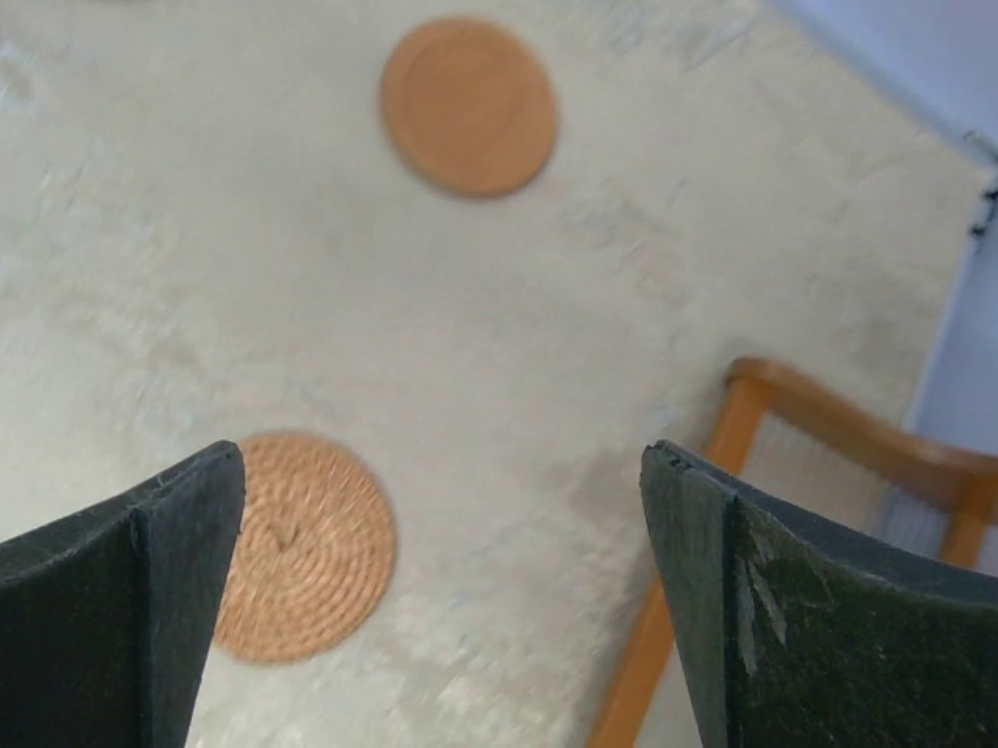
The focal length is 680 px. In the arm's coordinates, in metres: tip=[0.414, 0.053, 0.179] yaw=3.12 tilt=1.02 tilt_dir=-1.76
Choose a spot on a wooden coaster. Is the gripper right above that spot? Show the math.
Wooden coaster: pixel (467, 86)
Going straight down, the gripper lands at: (350, 455)
Error right in the picture: about 0.053 m
Error up in the picture: about 0.181 m
Picture right, in the arm's axes = (cos(yaw), sin(yaw)) = (cos(3.12), sin(3.12)) = (-1.000, 0.022)
Picture up, in the arm's axes = (-sin(yaw), cos(yaw)) = (-0.022, -1.000)
Move = error right * picture right + error up * picture up = 0.053 * (-1.000, 0.022) + 0.181 * (-0.022, -1.000) = (-0.057, -0.180) m
Goal = tip + move = (0.414, 0.053) + (-0.057, -0.180) = (0.357, -0.127) m
Distance to move = sqrt((-0.057)^2 + (-0.180)^2) = 0.189 m
Lined up (within 0.02 m)? 0.189 >= 0.02, so no
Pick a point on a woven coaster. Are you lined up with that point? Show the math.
Woven coaster: pixel (314, 549)
Going straight down, the gripper lands at: (350, 455)
Error right in the picture: about -0.015 m
Error up in the picture: about -0.042 m
Picture right, in the arm's axes = (cos(yaw), sin(yaw)) = (cos(3.12), sin(3.12)) = (-1.000, 0.022)
Picture up, in the arm's axes = (-sin(yaw), cos(yaw)) = (-0.022, -1.000)
Move = error right * picture right + error up * picture up = -0.015 * (-1.000, 0.022) + (-0.042) * (-0.022, -1.000) = (0.016, 0.042) m
Goal = tip + move = (0.414, 0.053) + (0.016, 0.042) = (0.430, 0.095) m
Distance to move = sqrt(0.016^2 + 0.042^2) = 0.045 m
Lined up (within 0.02 m)? 0.045 >= 0.02, so no
